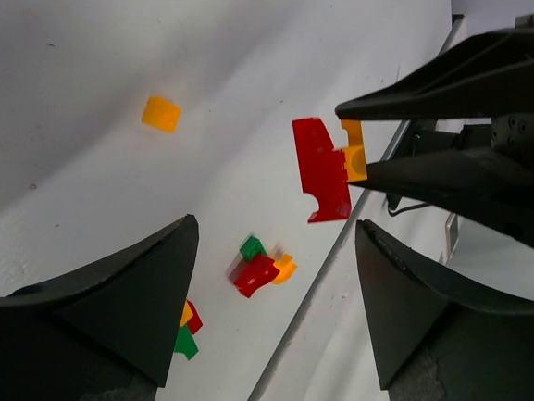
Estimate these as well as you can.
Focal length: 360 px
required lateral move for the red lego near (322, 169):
Right.
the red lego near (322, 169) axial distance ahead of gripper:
1 inch.
